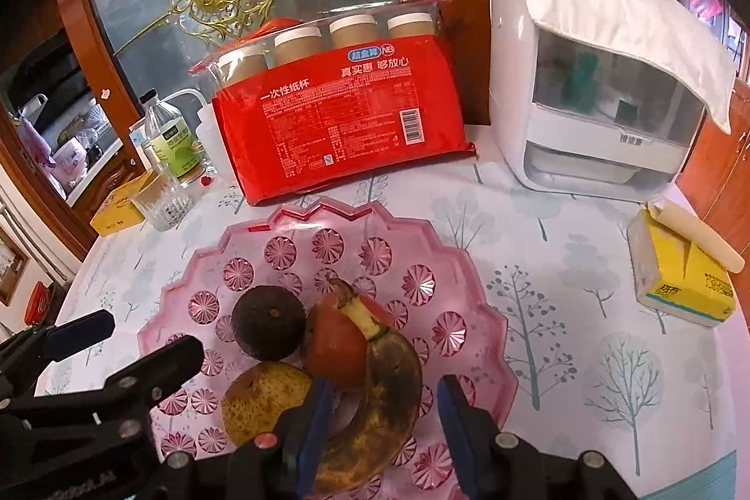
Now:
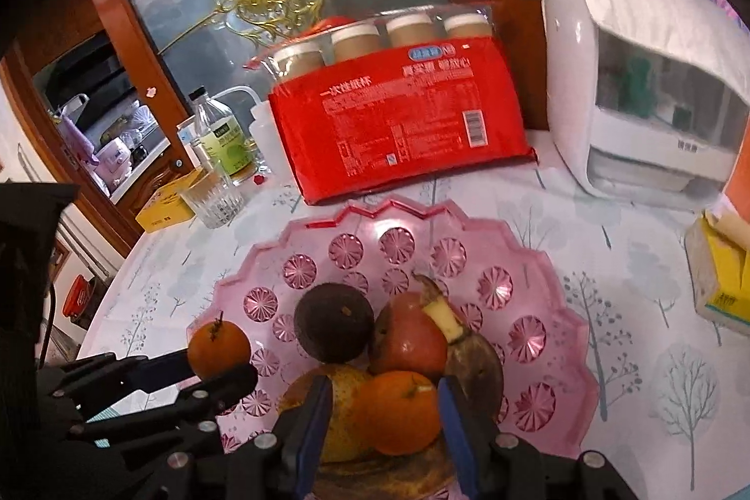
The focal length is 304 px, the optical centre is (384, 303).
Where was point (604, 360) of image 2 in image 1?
[535, 351]
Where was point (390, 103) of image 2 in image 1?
[328, 104]
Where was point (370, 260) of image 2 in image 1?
[303, 261]
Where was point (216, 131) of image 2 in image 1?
[165, 133]
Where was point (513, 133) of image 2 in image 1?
[452, 130]
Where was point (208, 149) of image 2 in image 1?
[158, 151]
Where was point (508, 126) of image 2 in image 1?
[447, 123]
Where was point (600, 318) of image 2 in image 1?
[531, 310]
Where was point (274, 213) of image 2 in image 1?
[219, 214]
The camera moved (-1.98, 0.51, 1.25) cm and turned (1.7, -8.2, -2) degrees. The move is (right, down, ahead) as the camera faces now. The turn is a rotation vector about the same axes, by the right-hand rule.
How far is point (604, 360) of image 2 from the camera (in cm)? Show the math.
In image 1: (535, 351)
Lens distortion: too large to triangulate
Depth ~ 18.7 cm
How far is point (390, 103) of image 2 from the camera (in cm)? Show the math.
In image 1: (328, 104)
Lens distortion: too large to triangulate
Depth ~ 26.9 cm
